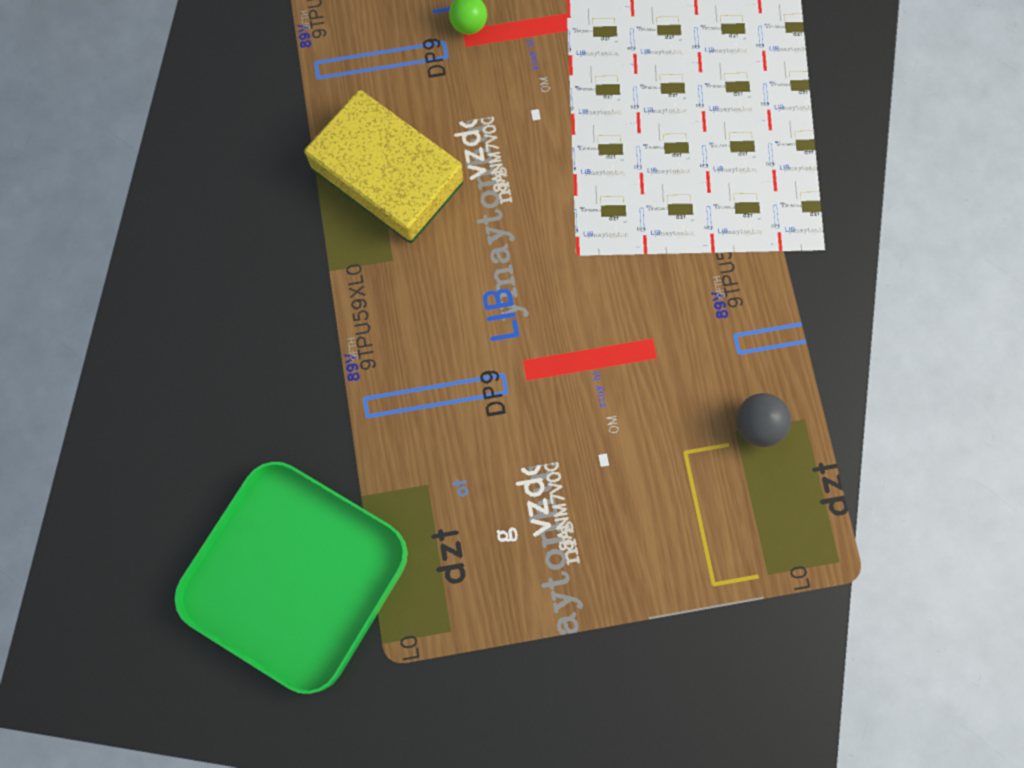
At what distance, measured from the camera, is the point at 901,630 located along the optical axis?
154.4cm

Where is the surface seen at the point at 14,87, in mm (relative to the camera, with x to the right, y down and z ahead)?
(-812, -484, 1755)

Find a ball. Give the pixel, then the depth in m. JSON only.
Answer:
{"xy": [763, 420], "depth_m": 0.831}

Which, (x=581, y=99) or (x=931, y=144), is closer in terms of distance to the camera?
(x=581, y=99)

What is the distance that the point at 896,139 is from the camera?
1.725 m

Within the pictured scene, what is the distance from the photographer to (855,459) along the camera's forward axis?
2.844 ft

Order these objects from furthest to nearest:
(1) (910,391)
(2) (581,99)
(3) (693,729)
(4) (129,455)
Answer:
(1) (910,391) → (2) (581,99) → (4) (129,455) → (3) (693,729)

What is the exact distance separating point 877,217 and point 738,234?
0.395 ft

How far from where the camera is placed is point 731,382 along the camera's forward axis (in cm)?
88.2

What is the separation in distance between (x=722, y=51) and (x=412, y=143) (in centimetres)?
29.2

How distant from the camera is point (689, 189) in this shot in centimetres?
92.2

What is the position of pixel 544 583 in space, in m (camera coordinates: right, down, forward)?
(0.026, 0.157, 0.844)

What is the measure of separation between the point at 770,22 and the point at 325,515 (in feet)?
1.905

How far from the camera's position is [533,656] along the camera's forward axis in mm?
832

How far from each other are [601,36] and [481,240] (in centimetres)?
22.0

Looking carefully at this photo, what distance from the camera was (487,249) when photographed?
0.910 metres

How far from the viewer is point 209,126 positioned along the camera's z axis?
3.082 feet

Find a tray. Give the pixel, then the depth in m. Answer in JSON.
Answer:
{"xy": [291, 577], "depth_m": 0.843}

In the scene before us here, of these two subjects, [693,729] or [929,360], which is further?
[929,360]
